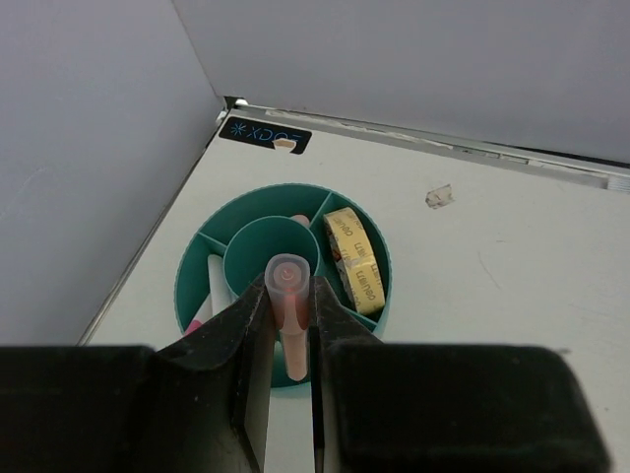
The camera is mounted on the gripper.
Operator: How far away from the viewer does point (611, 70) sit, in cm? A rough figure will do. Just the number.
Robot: 31
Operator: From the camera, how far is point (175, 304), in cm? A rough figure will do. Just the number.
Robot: 26
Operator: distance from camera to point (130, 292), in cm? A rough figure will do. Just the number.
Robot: 38
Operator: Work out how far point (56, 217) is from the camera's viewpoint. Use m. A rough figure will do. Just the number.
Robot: 0.35
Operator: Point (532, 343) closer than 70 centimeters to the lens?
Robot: Yes
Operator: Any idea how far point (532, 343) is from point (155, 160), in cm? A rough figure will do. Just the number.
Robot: 42
